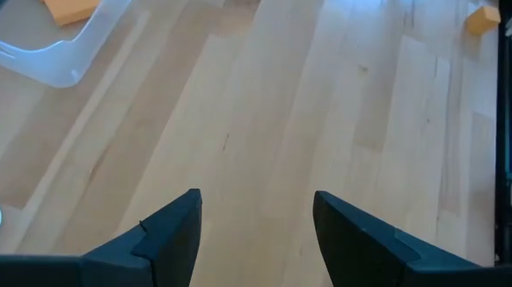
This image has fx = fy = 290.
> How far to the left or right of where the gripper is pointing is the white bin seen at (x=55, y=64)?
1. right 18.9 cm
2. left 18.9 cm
2.
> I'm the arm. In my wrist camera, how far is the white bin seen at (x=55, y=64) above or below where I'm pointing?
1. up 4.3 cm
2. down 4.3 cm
1.
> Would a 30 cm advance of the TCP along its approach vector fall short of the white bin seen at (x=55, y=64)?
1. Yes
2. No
2.
